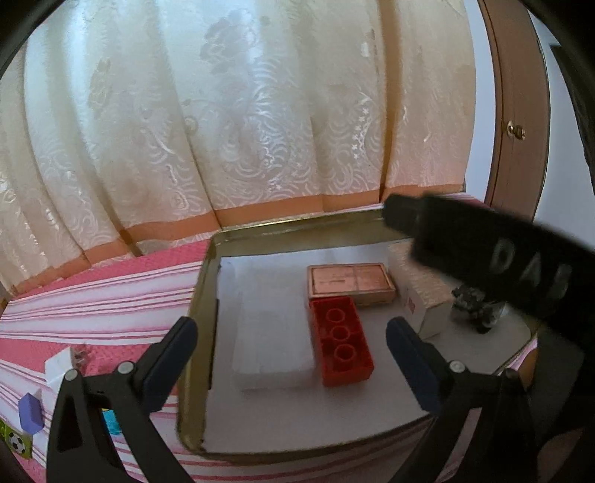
Which is closer to the camera if you compare the gold metal tray at (x=201, y=320) and the copper-coloured flat box at (x=350, y=279)?
gold metal tray
camera to the spot at pixel (x=408, y=110) longer than camera to the spot at pixel (x=302, y=62)?
yes
What is the depth value of the spot at pixel (x=333, y=175)? [millimeters] Number only.
318
how much deeper in the frame is the spot at pixel (x=304, y=281) than the spot at pixel (x=323, y=385)
[millimeters] Number only.
85
Compare the depth of the spot at pixel (x=244, y=285) and the spot at pixel (x=275, y=438); which is closer to the camera?
spot at pixel (x=275, y=438)
The gold metal tray at (x=201, y=320) and the copper-coloured flat box at (x=350, y=279): distance? [millimeters] Number only.
125
